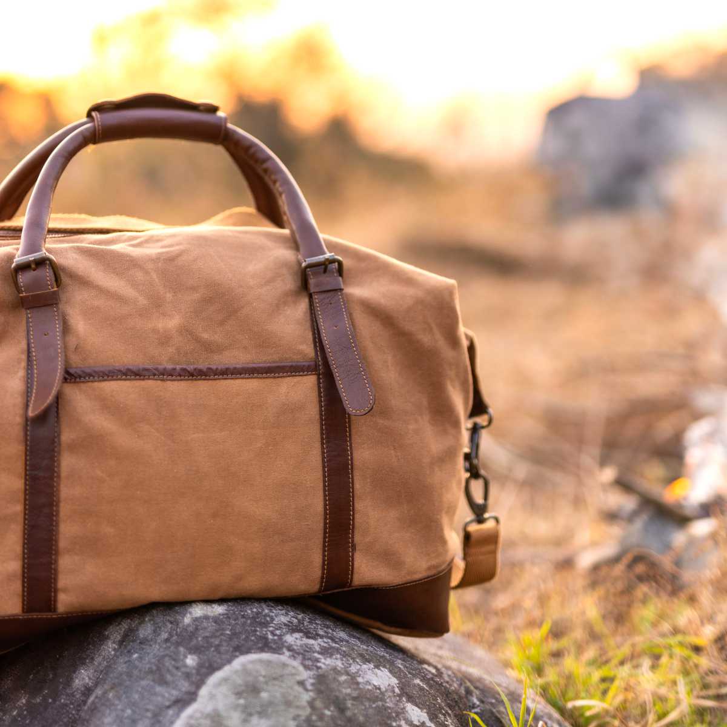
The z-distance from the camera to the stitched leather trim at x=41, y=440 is 80.0 centimeters.
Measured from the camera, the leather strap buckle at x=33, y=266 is 81.2 centimeters away.
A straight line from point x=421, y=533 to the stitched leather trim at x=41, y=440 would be 30.4 centimeters long.
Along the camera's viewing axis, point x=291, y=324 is 88.0 centimeters out.
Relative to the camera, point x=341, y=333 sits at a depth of 87.6 centimeters.
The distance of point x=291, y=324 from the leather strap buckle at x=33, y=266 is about 19.8 centimeters.
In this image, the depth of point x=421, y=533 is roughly 90.3 centimeters.
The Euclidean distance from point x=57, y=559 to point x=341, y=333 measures 26.8 centimeters.
